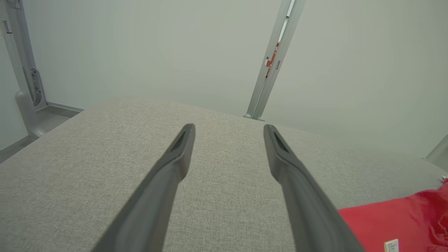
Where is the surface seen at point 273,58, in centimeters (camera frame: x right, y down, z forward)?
(20.2, -25.1, 68.8)

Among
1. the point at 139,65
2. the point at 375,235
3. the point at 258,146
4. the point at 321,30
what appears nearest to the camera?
the point at 375,235

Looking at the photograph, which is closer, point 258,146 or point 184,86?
point 258,146

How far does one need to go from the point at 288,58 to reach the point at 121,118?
2.054 ft

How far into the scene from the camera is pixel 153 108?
41.7cm

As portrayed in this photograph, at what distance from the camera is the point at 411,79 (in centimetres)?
68.6

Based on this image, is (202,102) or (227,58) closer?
(227,58)

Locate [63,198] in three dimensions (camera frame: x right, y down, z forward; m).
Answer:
(-0.192, 0.092, 0.194)

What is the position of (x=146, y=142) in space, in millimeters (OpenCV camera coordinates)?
(-137, 39, 298)

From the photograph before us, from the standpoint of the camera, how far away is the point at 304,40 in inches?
25.48

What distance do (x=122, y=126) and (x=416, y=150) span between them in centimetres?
131.9

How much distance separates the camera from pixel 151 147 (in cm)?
29.1

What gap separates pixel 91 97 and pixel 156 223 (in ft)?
3.189

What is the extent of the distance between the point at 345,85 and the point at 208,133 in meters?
0.673

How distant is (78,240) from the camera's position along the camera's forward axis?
0.165 meters

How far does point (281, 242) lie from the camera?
0.669 ft

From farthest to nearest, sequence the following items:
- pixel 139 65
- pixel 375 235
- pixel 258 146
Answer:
pixel 139 65 > pixel 258 146 > pixel 375 235

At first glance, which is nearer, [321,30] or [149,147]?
[149,147]

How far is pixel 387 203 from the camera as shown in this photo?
0.922ft

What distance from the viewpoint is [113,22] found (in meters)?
0.645

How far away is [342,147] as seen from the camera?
1.469 ft

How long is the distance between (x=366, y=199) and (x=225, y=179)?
255mm

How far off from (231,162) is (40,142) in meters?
0.317
